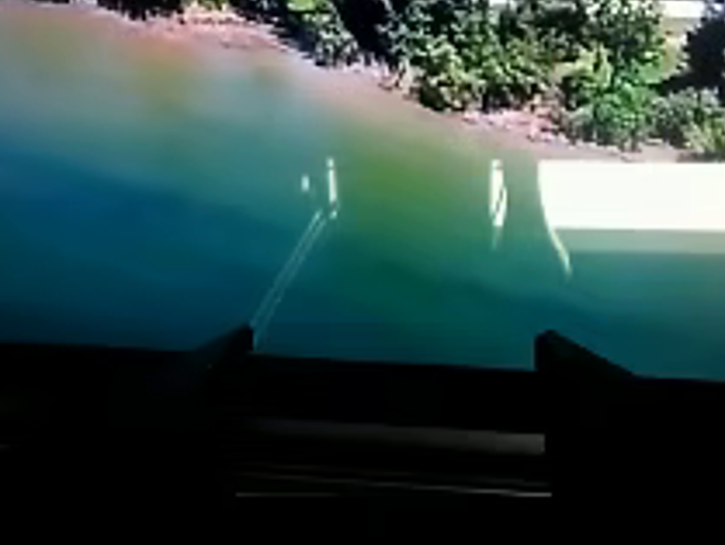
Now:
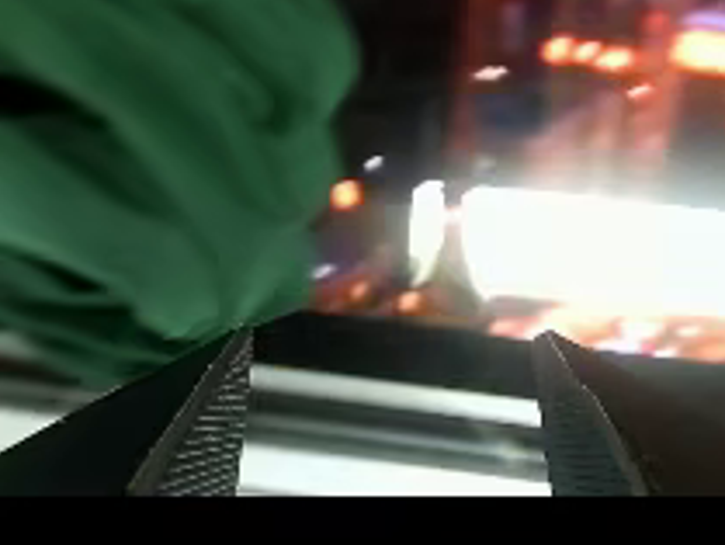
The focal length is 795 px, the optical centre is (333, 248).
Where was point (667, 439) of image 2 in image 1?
on the gripper
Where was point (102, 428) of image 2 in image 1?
on the gripper
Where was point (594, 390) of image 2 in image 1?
on the gripper
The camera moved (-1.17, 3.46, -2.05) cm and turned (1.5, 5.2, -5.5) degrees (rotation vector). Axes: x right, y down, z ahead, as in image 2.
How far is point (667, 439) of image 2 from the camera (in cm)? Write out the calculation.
In image 1: it moves with the camera, so can't triangulate
Depth ≈ 12.4 cm
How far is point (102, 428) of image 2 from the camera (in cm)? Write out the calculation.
In image 1: it moves with the camera, so can't triangulate
Depth ≈ 12.2 cm
